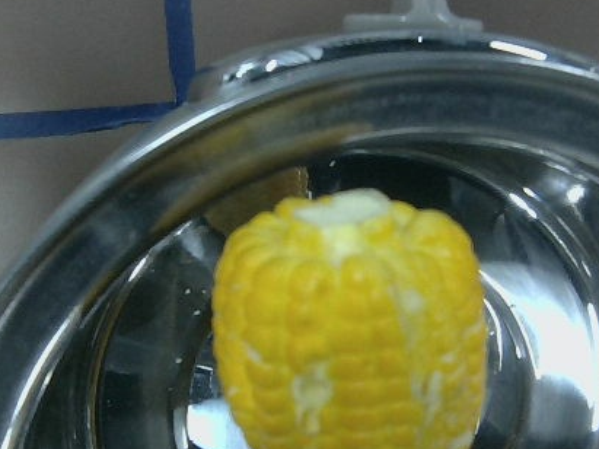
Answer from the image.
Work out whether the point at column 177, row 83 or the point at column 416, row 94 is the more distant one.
point at column 177, row 83
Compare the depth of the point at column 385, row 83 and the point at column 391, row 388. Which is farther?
point at column 385, row 83
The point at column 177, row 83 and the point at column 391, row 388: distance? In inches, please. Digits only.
7.1
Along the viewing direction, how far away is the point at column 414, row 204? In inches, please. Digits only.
8.6
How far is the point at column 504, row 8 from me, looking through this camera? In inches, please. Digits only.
11.0
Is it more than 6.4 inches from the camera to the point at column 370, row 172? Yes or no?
yes
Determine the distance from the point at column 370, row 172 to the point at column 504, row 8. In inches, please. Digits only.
4.8
